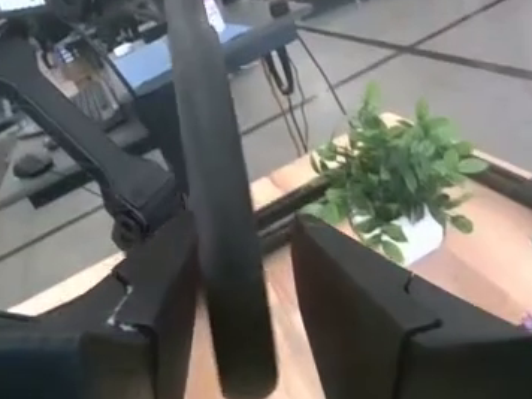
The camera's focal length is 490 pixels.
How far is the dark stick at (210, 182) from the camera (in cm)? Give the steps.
True size ≈ 1.1 cm
Edge pixels: (190, 186), (247, 176)
Apparent size = √((247 − 190)² + (186 − 176)²) = 58 px
Depth = focal length × true size ÷ apparent size = 490 × 1.1 ÷ 58 = 9.3 cm
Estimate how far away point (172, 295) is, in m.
0.07
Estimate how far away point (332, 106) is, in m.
2.87
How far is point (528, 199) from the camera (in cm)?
49.0
